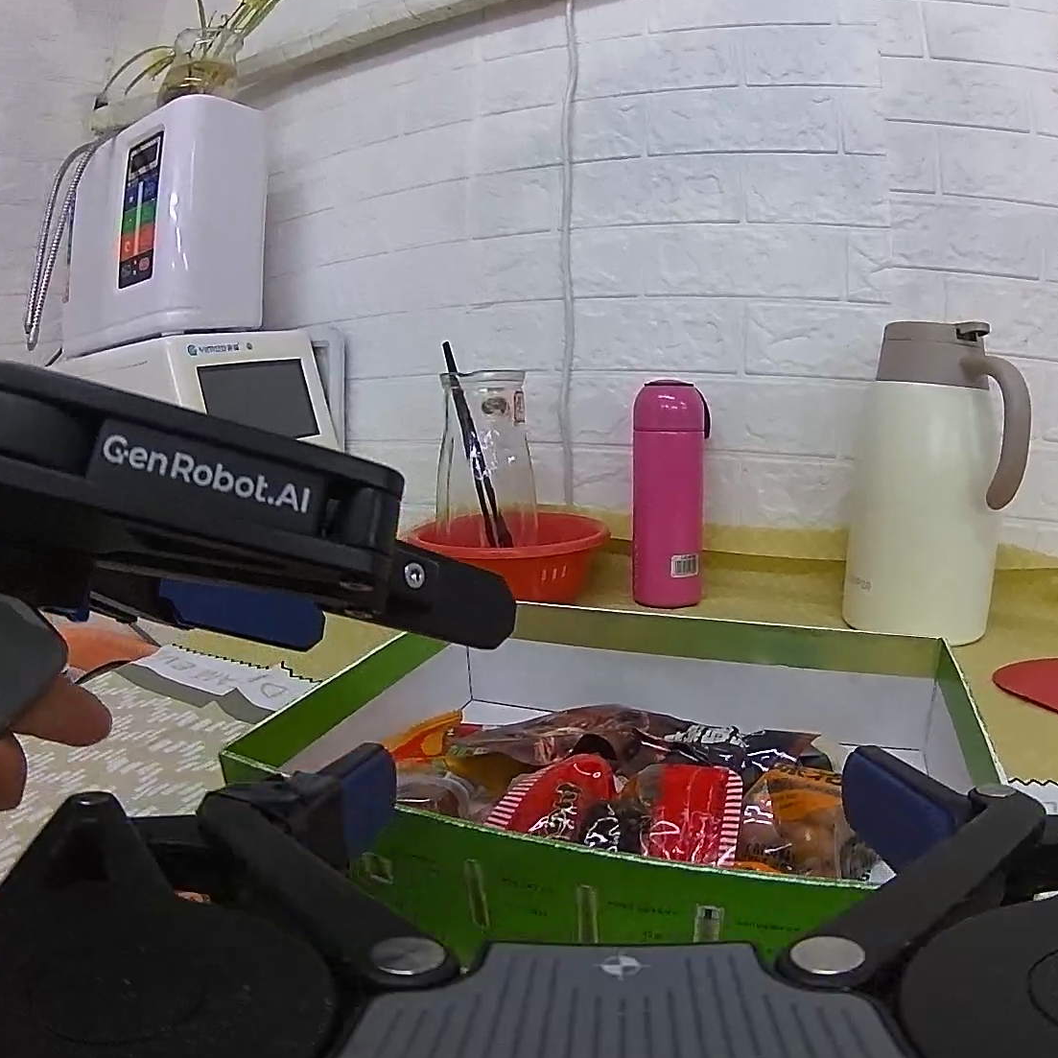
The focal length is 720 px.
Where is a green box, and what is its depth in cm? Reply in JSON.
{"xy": [467, 881], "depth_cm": 20.8}
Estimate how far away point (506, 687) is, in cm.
43.1
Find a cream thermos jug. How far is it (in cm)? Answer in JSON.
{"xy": [936, 475], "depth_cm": 51.8}
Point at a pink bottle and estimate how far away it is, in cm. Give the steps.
Pixel: (670, 418)
Endpoints: (633, 493), (703, 493)
Span in the image = 703 − 633 = 70 px
Physical span ≈ 6.2 cm
Depth = focal length × physical span / span in the image = 720 × 6.2 / 70 = 63.8 cm
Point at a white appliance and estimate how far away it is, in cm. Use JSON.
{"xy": [175, 194], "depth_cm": 58.1}
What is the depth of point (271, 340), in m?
0.718
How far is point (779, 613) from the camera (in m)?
0.625
